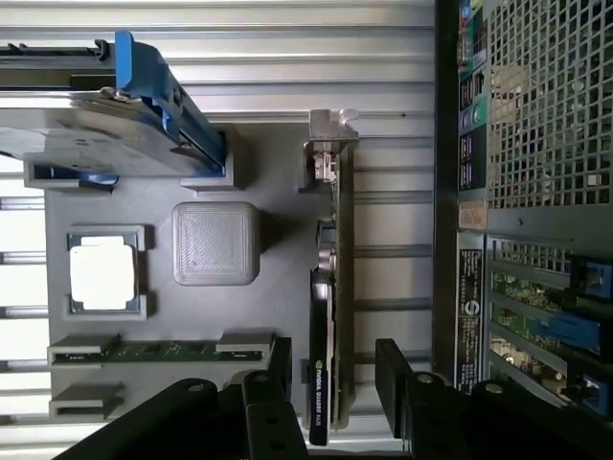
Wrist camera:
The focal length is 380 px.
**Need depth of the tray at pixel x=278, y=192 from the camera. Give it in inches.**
10.5 in

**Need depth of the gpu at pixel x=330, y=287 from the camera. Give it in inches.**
7.7 in

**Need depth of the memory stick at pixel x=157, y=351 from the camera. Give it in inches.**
10.0 in

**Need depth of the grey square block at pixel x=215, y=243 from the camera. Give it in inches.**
5.0 in

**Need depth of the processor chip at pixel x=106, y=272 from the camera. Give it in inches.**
9.8 in

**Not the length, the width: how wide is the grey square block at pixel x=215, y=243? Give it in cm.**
2.9 cm

